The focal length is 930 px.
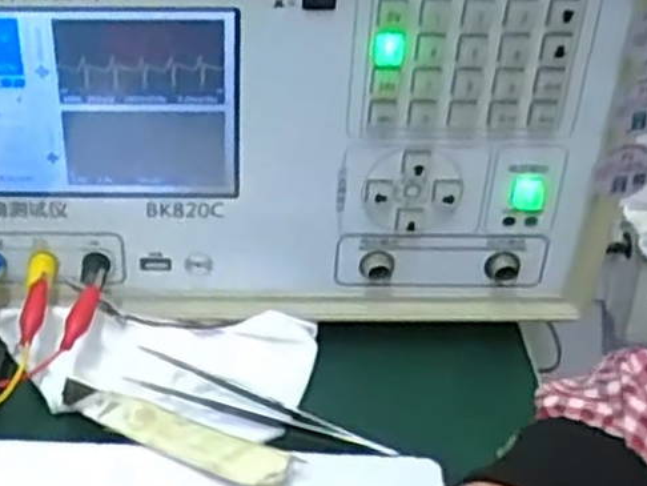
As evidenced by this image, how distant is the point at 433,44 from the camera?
0.379 metres

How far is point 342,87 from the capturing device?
39.1 centimetres

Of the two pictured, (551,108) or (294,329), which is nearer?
(551,108)

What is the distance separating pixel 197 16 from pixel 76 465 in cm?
18.9

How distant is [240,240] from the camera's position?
1.423ft

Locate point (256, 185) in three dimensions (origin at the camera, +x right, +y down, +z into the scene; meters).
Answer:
(-0.031, -0.026, 0.420)

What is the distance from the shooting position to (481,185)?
42.6cm

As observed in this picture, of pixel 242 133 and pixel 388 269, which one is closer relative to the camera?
pixel 242 133

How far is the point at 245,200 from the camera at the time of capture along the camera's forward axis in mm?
423

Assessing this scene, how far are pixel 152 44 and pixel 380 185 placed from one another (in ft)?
0.396

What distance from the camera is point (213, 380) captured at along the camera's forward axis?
41.8 centimetres

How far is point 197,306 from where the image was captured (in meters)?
0.448

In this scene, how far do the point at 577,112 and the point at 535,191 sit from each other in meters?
0.039

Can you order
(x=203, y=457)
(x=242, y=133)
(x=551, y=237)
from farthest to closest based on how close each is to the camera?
(x=551, y=237) > (x=242, y=133) > (x=203, y=457)

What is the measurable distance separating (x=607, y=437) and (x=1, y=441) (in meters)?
0.232

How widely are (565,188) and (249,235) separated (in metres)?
0.144

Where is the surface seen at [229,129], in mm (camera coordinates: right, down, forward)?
(-41, -49, 402)

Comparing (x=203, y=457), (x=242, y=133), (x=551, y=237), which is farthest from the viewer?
(x=551, y=237)

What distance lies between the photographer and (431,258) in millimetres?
446

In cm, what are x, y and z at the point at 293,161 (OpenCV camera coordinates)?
(-1.4, -3.6, 41.3)

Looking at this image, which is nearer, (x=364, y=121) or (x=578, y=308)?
(x=364, y=121)

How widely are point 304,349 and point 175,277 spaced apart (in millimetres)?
70

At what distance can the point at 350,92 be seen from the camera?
0.393 m
